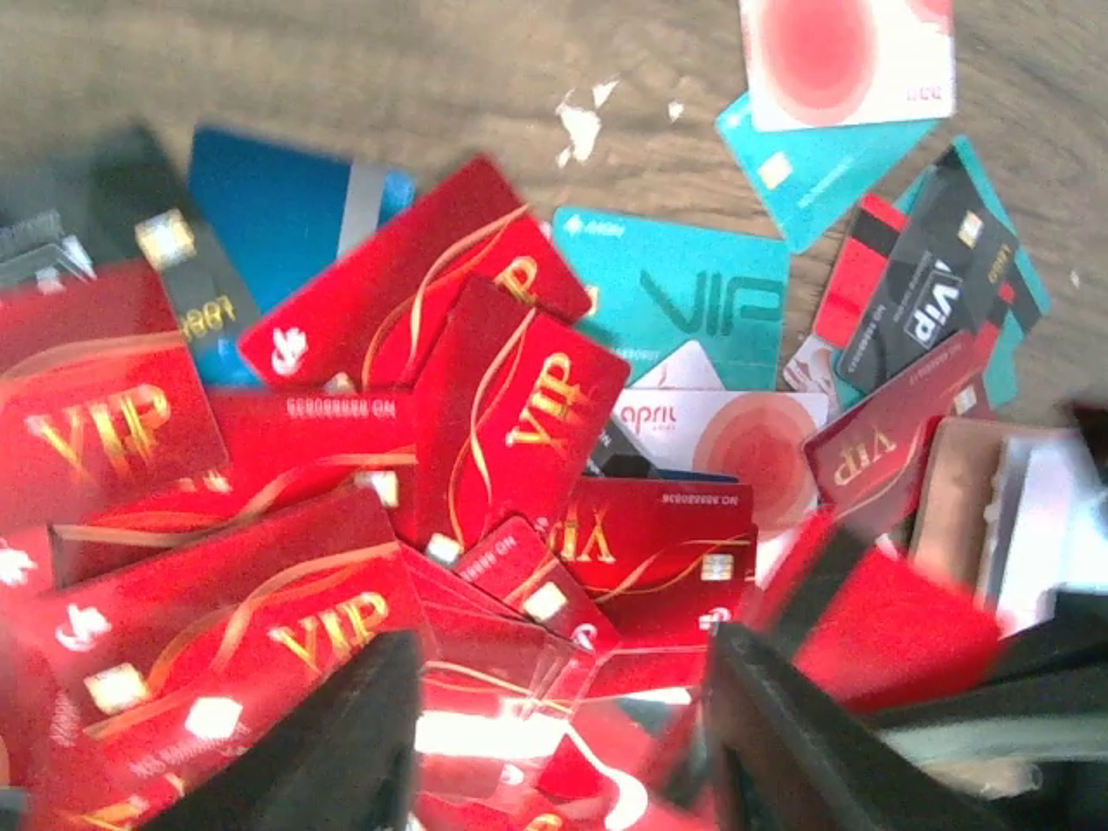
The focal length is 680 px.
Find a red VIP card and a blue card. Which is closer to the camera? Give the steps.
Red VIP card: pixel (106, 416), depth ≈ 16.2 cm
Blue card: pixel (670, 284), depth ≈ 21.6 cm
Comparison: 16.2 < 21.6
Answer: red VIP card
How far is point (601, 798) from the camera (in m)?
0.219
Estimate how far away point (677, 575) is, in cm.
21.7
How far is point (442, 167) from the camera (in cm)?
18.6
